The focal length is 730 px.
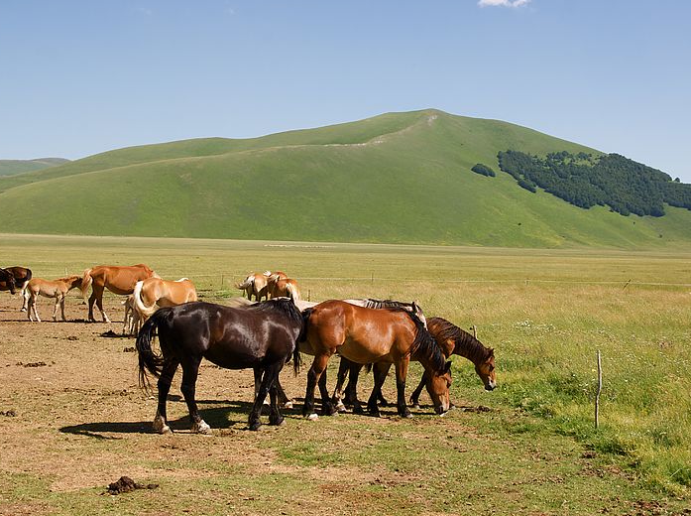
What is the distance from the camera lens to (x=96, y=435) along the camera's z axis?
1231 centimetres

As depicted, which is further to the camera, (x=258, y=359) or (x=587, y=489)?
(x=258, y=359)

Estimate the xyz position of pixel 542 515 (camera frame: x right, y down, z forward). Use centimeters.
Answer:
(238, 310, 874)

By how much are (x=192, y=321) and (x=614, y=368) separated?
34.2ft

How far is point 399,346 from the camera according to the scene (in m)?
14.3

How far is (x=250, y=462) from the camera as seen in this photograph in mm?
10938

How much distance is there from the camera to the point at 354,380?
15007mm

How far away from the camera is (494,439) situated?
41.5ft

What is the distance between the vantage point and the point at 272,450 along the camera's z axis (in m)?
11.7

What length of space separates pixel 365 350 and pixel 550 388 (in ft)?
15.6

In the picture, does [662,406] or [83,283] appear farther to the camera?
[83,283]

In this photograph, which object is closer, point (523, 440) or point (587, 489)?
point (587, 489)

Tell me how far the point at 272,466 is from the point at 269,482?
33.3 inches

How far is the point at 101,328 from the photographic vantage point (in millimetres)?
25423

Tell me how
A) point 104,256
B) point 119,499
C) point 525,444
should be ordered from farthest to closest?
point 104,256
point 525,444
point 119,499

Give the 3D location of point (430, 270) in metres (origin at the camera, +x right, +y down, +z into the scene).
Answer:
(8.16, 1.20, 69.92)

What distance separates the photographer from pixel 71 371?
58.4 feet

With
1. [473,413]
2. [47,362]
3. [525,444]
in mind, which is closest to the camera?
[525,444]

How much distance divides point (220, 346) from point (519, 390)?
7134 mm

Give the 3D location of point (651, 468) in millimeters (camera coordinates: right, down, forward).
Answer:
(4422, 3042, 10456)

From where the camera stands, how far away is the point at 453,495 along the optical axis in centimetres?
948

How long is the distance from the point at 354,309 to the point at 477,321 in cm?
1488

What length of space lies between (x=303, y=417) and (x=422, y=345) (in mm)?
2719
